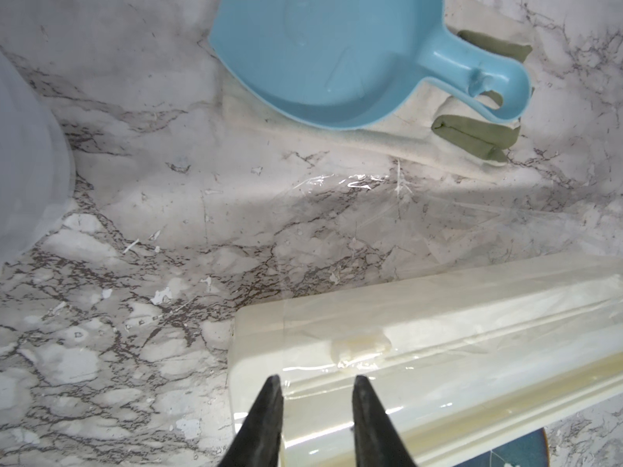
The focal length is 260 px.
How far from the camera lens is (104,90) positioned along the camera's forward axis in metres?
0.154

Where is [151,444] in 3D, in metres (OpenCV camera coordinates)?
(-0.109, 0.135, 0.176)

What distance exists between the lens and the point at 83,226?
15.6 cm

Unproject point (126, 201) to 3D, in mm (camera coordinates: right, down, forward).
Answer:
(-113, -18, 162)

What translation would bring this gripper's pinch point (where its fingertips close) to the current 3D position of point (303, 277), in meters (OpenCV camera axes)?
(-0.007, -0.021, 0.104)

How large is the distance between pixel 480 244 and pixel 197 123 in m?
0.259

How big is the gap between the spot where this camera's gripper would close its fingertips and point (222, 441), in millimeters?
148

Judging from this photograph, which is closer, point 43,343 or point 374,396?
point 374,396

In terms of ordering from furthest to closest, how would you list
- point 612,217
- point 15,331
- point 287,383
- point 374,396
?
point 612,217 > point 15,331 > point 287,383 > point 374,396

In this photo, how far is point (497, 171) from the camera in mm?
242

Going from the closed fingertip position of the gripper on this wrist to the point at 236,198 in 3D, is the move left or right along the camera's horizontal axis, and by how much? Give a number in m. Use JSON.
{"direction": "left", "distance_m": 0.052}

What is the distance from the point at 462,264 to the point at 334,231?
0.132m

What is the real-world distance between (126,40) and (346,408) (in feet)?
0.748

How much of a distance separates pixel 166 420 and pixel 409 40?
29.1cm

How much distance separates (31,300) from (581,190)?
48.5 cm

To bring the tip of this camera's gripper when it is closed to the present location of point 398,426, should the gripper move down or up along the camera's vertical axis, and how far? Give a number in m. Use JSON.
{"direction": "down", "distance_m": 0.053}

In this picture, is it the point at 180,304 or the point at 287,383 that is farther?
the point at 180,304

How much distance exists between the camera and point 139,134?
0.161 meters

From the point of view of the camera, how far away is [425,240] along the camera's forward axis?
22.9 cm

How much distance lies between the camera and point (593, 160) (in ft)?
0.945

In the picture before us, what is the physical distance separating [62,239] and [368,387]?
18.3 cm

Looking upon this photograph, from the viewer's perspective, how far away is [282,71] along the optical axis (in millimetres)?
173

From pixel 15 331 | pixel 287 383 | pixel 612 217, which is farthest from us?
pixel 612 217

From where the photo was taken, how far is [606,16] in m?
0.275

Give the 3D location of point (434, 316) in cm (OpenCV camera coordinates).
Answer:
(7.1, 4.5, 14.9)

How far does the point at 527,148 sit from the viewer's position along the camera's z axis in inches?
10.10

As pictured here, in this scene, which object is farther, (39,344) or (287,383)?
(39,344)
